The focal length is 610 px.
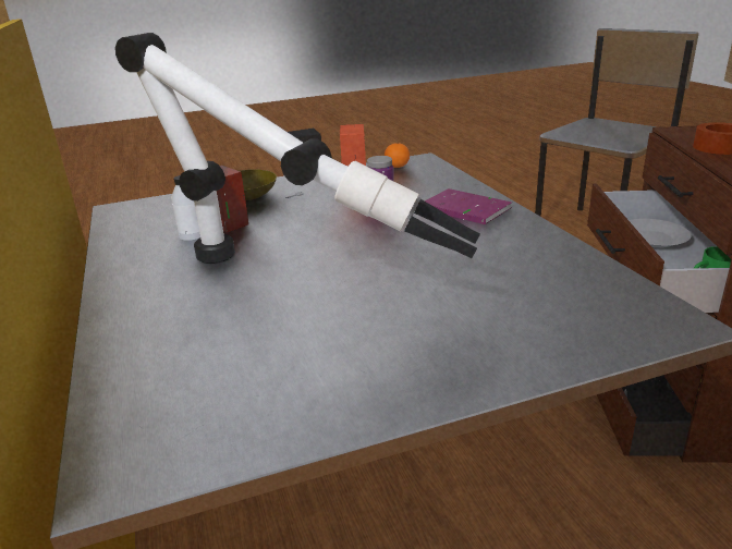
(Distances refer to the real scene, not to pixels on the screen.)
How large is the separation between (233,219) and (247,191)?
0.148 meters

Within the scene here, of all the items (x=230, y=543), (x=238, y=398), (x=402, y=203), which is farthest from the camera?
(x=230, y=543)

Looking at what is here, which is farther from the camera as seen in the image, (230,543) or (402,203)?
(230,543)

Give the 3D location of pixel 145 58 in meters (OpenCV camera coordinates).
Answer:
(-0.394, -0.387, 1.086)

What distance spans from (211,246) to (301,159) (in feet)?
1.124

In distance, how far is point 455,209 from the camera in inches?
54.72

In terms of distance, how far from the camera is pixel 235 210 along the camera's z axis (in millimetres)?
1370

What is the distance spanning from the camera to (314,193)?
1576 millimetres

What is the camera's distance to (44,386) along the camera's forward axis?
0.915 metres

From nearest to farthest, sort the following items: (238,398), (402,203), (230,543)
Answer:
(238,398) → (402,203) → (230,543)

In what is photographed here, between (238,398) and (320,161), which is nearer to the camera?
(238,398)

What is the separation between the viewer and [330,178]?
99.5 cm

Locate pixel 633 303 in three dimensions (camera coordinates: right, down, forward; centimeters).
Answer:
(44.3, 4.8, 101.9)

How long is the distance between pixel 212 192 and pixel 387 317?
443 mm

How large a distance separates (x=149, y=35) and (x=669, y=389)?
165.3cm

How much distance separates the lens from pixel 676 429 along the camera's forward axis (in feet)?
5.042

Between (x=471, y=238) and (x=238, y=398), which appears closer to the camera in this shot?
(x=238, y=398)

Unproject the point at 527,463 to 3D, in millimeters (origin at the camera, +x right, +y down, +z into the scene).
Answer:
(419, 489, 1587)

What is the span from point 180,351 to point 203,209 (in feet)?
1.131

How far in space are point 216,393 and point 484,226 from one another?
28.44 inches

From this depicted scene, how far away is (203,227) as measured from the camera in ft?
3.982

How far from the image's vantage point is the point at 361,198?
0.982 metres

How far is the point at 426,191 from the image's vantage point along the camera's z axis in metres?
1.548
